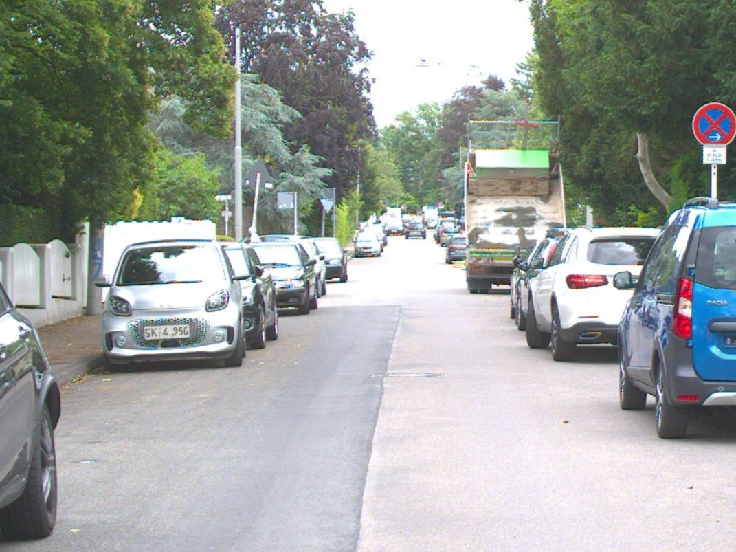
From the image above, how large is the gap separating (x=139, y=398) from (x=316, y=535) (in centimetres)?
1156

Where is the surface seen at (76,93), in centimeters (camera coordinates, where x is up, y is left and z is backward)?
(311, 498, -4051)

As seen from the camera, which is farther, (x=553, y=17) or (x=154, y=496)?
(x=553, y=17)

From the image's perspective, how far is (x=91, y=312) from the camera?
40494mm

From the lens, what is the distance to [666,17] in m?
43.5

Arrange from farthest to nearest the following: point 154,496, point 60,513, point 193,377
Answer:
point 193,377 > point 154,496 > point 60,513

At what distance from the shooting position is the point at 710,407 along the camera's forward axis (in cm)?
1725

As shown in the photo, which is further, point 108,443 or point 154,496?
point 108,443

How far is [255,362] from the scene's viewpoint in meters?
28.2

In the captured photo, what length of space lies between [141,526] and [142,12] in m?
19.1

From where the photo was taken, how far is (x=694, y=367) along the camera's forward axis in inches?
679

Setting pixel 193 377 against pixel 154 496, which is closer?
pixel 154 496

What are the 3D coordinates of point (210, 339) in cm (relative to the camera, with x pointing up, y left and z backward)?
(-75, 186, -2804)

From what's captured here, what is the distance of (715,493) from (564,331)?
16.4m

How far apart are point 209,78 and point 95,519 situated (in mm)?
22895

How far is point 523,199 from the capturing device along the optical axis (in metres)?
59.8

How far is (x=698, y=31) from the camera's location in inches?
1626

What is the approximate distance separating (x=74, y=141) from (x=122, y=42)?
248cm

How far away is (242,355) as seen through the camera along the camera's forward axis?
92.4 feet

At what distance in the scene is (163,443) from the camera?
17985mm

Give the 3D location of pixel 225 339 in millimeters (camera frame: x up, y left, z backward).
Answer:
(-746, 1682, -27997)

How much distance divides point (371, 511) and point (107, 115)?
2549 centimetres

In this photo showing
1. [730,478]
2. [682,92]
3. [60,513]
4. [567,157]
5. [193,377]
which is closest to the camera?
[60,513]
